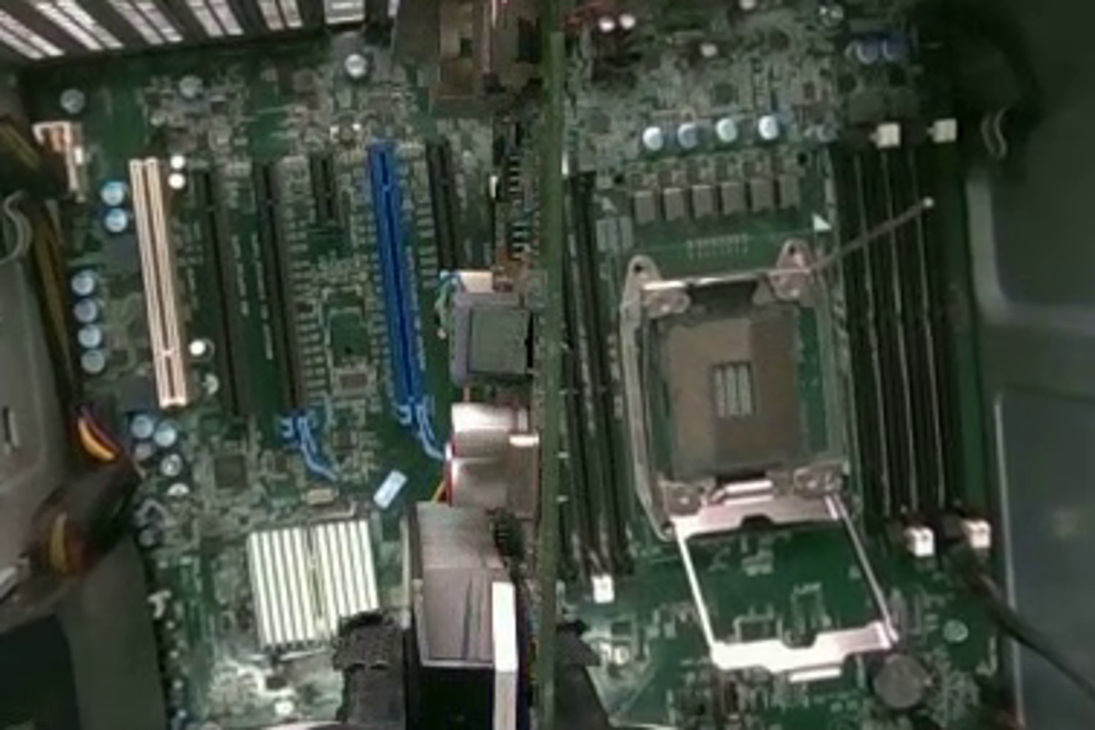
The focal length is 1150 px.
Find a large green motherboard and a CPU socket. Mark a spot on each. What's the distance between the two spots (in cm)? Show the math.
Large green motherboard: at (757, 123), depth ≈ 40.3 cm
CPU socket: at (731, 369), depth ≈ 40.9 cm
Gap across the image ≈ 8.8 cm
Depth gap = 40.9 - 40.3 = 0.6 cm
Distance = sqrt(gap across the image^2 + depth gap^2) = sqrt(8.8^2 + 0.6^2) = 8.8 cm
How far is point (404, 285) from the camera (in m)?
0.40
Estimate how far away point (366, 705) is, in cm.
12.6
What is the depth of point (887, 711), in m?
0.42
